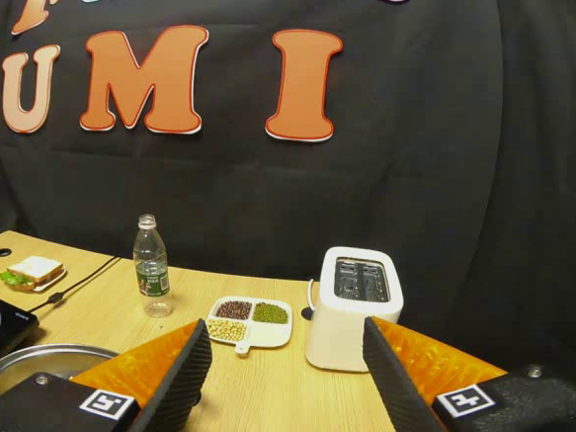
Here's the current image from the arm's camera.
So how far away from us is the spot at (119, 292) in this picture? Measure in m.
0.628 m.
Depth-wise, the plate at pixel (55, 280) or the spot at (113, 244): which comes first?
The plate at pixel (55, 280).
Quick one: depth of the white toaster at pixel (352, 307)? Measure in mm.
365 mm.
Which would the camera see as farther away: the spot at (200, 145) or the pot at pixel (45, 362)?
The spot at (200, 145).
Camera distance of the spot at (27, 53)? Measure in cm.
61.3 cm.
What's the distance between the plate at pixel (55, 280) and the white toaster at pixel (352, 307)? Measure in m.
0.675 m.
